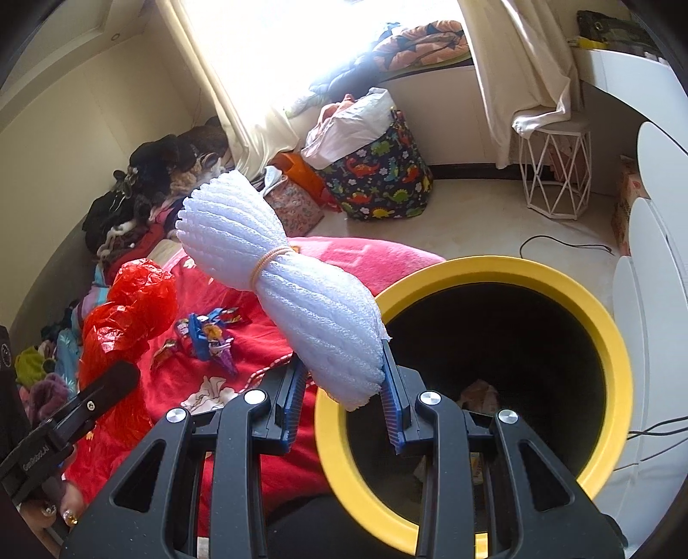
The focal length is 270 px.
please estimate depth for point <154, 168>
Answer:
132.5 cm.
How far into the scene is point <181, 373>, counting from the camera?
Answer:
33.5 cm.
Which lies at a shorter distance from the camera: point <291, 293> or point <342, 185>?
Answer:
Point <291, 293>.
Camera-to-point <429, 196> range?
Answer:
131.9 cm.
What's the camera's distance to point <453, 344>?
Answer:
30.0 cm.
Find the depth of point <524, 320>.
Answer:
23.6 cm.
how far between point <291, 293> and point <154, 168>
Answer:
191.3 cm.
